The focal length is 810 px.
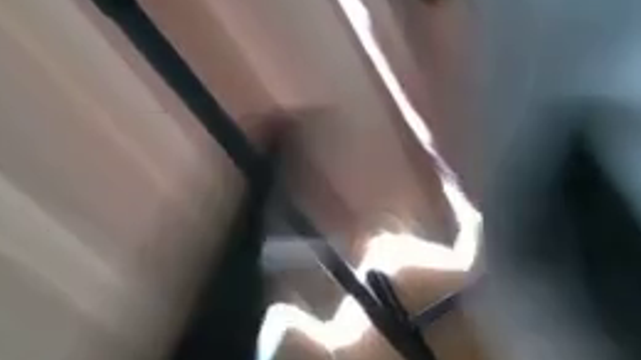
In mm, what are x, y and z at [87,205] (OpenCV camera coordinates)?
(-242, 26, 856)

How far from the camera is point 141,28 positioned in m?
0.574

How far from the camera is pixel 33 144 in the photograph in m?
0.778

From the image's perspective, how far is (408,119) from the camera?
941 millimetres

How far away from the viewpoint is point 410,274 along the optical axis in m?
1.142

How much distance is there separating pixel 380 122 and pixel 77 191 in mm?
339

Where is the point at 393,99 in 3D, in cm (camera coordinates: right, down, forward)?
(8.4, -9.2, 90.6)

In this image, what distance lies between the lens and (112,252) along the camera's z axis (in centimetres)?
91.1

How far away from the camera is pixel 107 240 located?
2.943 feet

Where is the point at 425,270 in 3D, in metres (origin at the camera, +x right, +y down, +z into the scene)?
(0.152, 0.127, 1.145)

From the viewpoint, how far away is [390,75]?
87.5cm

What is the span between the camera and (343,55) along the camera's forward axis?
32.86 inches

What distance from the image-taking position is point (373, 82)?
87.1 centimetres
